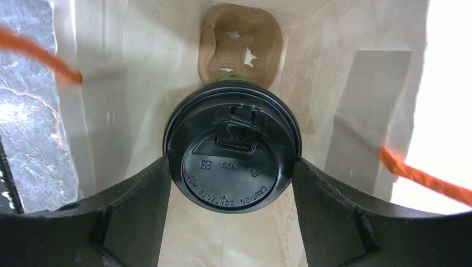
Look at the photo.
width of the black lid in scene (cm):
7.9
